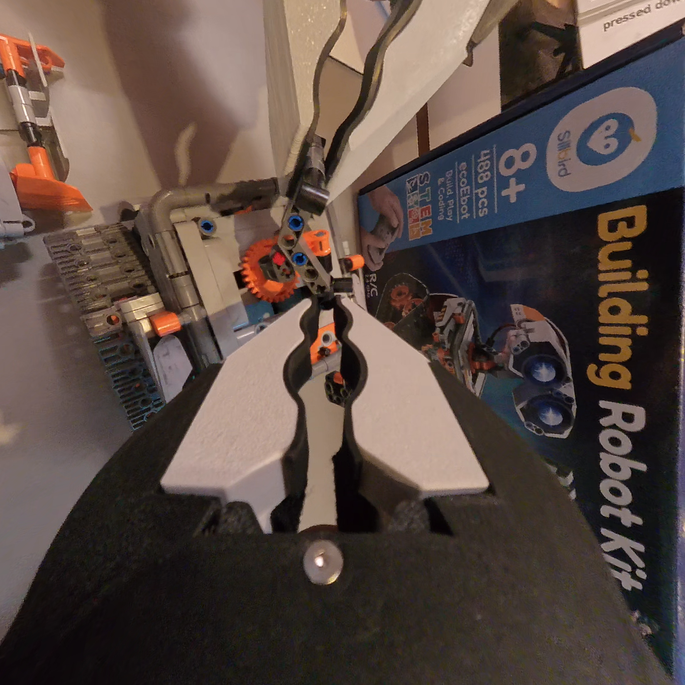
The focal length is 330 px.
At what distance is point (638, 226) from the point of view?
0.161m

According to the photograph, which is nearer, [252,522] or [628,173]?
[252,522]

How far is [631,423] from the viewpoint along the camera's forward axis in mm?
177

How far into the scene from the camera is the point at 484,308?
0.755 feet

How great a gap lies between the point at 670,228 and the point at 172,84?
297 mm

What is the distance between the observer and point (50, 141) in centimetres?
16.4

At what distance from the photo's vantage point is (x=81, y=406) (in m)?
0.201

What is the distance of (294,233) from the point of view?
12.1 centimetres

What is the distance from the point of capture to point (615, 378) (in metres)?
0.179

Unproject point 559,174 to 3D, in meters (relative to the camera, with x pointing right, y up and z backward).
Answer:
(0.115, 0.090, -0.182)

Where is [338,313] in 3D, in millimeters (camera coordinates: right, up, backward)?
(-2, 11, -125)

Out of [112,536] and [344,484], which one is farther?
[344,484]

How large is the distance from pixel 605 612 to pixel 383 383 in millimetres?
54

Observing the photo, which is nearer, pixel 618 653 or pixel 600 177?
pixel 618 653

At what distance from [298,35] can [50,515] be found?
0.271 meters

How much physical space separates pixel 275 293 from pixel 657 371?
0.182 meters

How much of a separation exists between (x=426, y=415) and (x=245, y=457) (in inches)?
1.65

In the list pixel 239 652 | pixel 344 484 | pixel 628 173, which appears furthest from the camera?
pixel 344 484

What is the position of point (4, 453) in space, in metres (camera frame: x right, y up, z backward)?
(-0.191, -0.062, -0.181)

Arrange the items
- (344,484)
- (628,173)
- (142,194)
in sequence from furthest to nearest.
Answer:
(344,484), (142,194), (628,173)

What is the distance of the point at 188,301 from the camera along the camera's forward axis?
0.423 ft

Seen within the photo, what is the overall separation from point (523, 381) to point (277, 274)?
169 millimetres

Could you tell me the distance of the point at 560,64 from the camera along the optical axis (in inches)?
80.36
